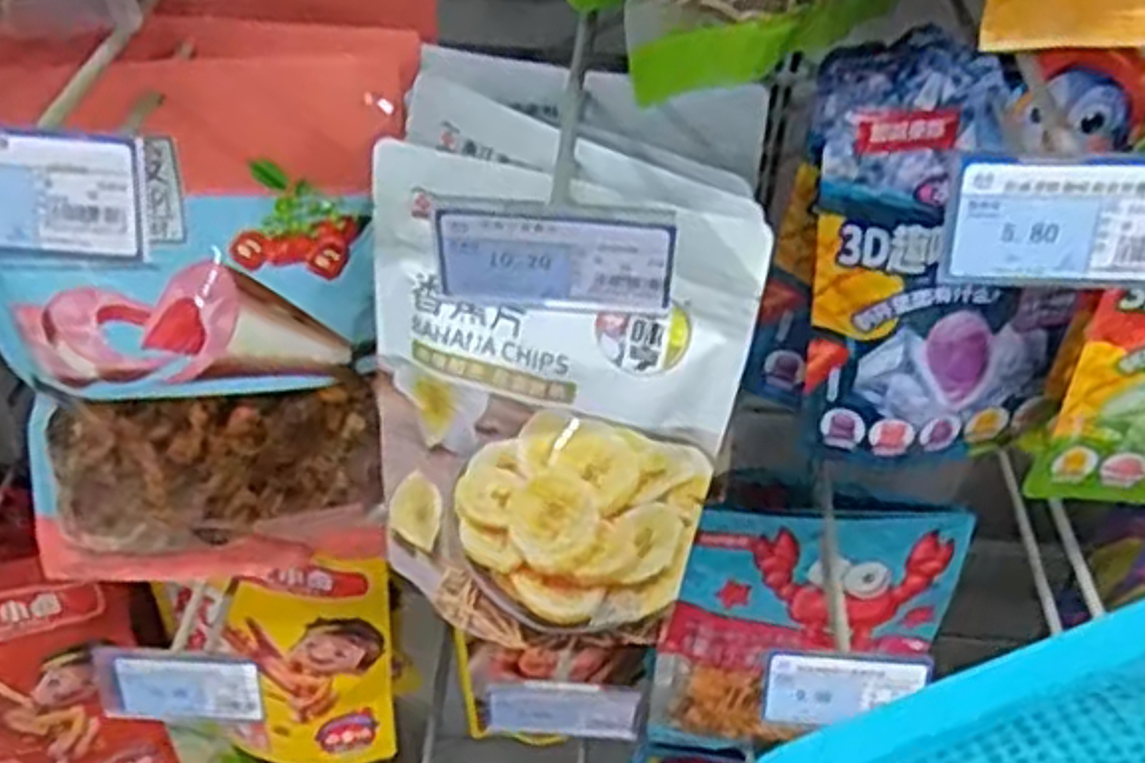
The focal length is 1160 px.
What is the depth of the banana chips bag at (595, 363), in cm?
50.5
